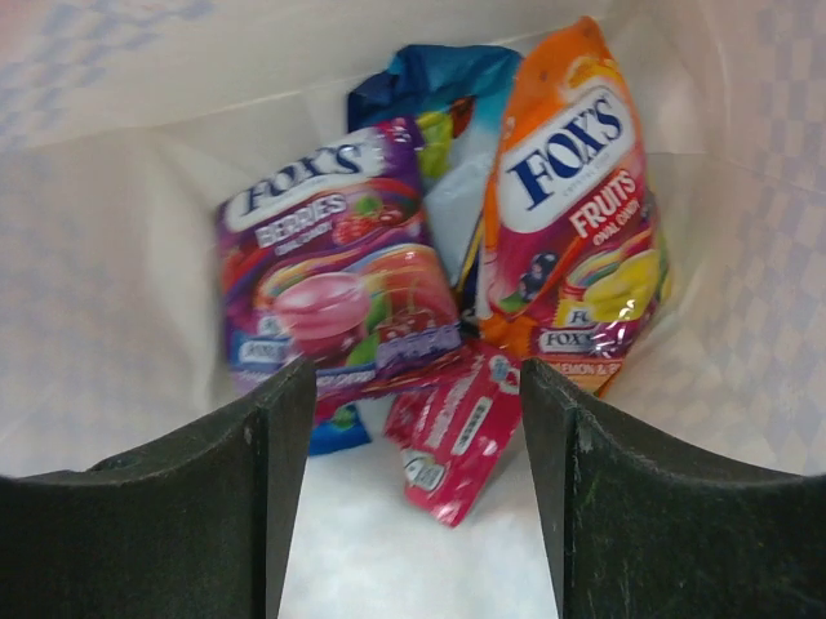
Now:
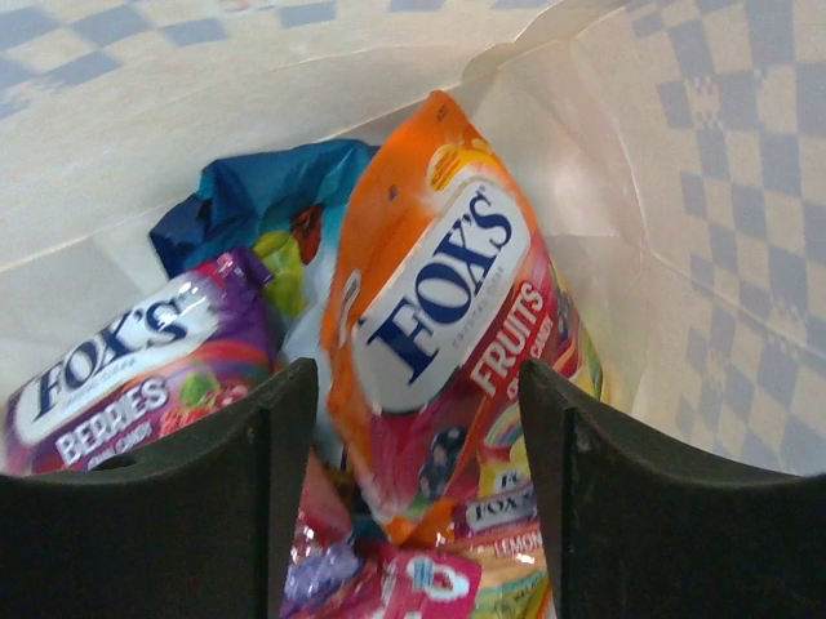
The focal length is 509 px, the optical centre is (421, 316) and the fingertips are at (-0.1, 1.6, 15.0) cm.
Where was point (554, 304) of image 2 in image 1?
[642, 194]
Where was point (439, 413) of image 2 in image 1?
[543, 238]
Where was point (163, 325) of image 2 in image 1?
[345, 162]
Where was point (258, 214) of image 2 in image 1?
[430, 92]
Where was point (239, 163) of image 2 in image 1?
[425, 49]
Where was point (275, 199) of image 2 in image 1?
[445, 83]
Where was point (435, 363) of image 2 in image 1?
[549, 201]
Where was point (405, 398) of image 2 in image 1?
[522, 220]
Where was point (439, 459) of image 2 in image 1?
[536, 273]
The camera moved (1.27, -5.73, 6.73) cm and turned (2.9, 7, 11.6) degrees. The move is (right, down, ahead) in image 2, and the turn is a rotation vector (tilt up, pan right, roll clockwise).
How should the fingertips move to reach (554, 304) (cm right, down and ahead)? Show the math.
In image 1: (642, 194)
Lens distortion: small
With the camera's turn undone = (642, 194) rotated by (-2.9, -7, -11.6) degrees = (545, 192)
Parallax in y = 192 - 304 = -112 px
Pixels from centre = 192 - 316 = -124 px
Depth = (focal length * move down - pixels from centre * move ahead) / parallax = (509 * (-5.73) - (-124) * 6.73) / (-112) = (-2916.57 - (-834.52)) / (-112) = -2082.05 / (-112) = 18.6 cm
Right of the camera = (x - centre x) * depth / focal length = (554 - 421) * 18.6 / 509 = 4.9 cm
Down from the camera = (y - centre y) * depth / focal length = (304 - 316) * 18.6 / 509 = -0.4 cm
From the fingertips = (right, down, depth) - fingertips = (4.9, -0.4, 18.6) - (-0.1, 1.6, 15.0) = (5.0, -2.0, 3.6) cm
Between the fingers? no
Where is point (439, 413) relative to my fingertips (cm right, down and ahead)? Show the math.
In image 1: (543, 238)
Lens distortion: small
With the camera's turn undone = (543, 238) rotated by (-2.9, -7, -11.6) degrees = (464, 249)
Parallax in y = 249 - 413 = -164 px
Pixels from centre = 249 - 316 = -67 px
Depth = (focal length * move down - pixels from centre * move ahead) / parallax = (509 * (-5.73) - (-67) * 6.73) / (-164) = (-2916.57 - (-450.91)) / (-164) = -2465.66 / (-164) = 15.0 cm
Right of the camera = (x - centre x) * depth / focal length = (439 - 421) * 15.0 / 509 = 0.5 cm
Down from the camera = (y - centre y) * depth / focal length = (413 - 316) * 15.0 / 509 = 2.9 cm
From the fingertips = (right, down, depth) - fingertips = (0.5, 2.9, 15.0) - (-0.1, 1.6, 15.0) = (0.6, 1.3, 0.0) cm
Between the fingers? yes
